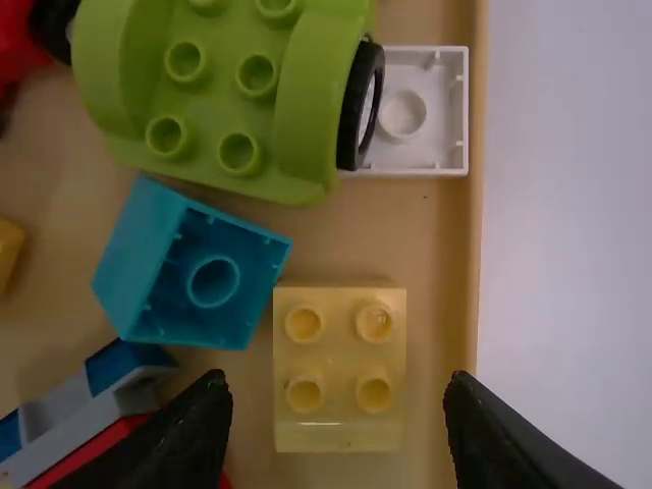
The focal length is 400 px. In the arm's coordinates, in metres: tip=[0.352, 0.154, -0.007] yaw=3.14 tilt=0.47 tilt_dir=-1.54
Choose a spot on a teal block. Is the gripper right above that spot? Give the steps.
Teal block: pixel (141, 266)
Where the gripper would land: (336, 390)
Error right in the picture ≈ -0.042 m
Error up in the picture ≈ 0.030 m
Picture right, in the arm's axes = (cos(yaw), sin(yaw)) = (cos(3.14), sin(3.14)) = (-1.000, 0.002)
Picture up, in the arm's axes = (-sin(yaw), cos(yaw)) = (-0.002, -1.000)
Move = error right · picture right + error up · picture up = -0.042 · (-1.000, 0.002) + 0.030 · (-0.002, -1.000) = (0.042, -0.030) m
Target = tip + move = (0.352, 0.154) + (0.042, -0.030) = (0.394, 0.124) m
Length of the move = √(0.042² + (-0.030)²) = 0.052 m
Lined up (within 0.02 m)? 0.052 ≥ 0.02, so no
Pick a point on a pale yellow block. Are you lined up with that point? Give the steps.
Pale yellow block: pixel (340, 351)
Where the gripper would land: (336, 390)
Error right in the picture ≈ 0.001 m
Error up in the picture ≈ 0.009 m
Picture right, in the arm's axes = (cos(yaw), sin(yaw)) = (cos(3.14), sin(3.14)) = (-1.000, 0.002)
Picture up, in the arm's axes = (-sin(yaw), cos(yaw)) = (-0.002, -1.000)
Move = error right · picture right + error up · picture up = 0.001 · (-1.000, 0.002) + 0.009 · (-0.002, -1.000) = (-0.001, -0.009) m
Target = tip + move = (0.352, 0.154) + (-0.001, -0.009) = (0.351, 0.145) m
Length of the move = √((-0.001)² + (-0.009)²) = 0.009 m
Lined up (within 0.02 m)? 0.009 < 0.02, so yes
